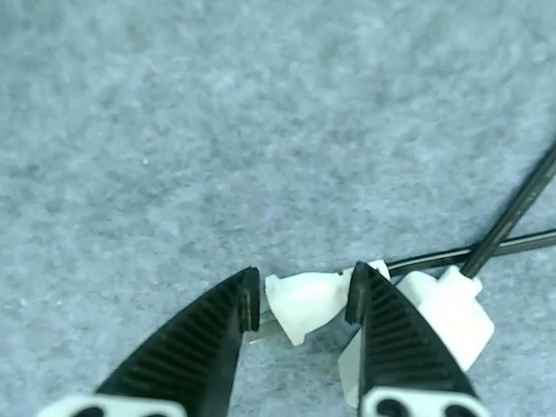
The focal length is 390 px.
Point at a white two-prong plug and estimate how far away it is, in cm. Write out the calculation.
Location: (300, 312)
Edge pixels: (308, 273), (313, 330)
Apparent span = √((313 − 308)² + (330 − 273)²) = 57 px
Physical span ≈ 2.2 cm
Depth = focal length × physical span ÷ apparent span = 390 × 2.2 ÷ 57 = 15.1 cm
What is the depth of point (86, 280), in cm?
15.8
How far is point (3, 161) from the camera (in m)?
0.134
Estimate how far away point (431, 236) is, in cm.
14.5
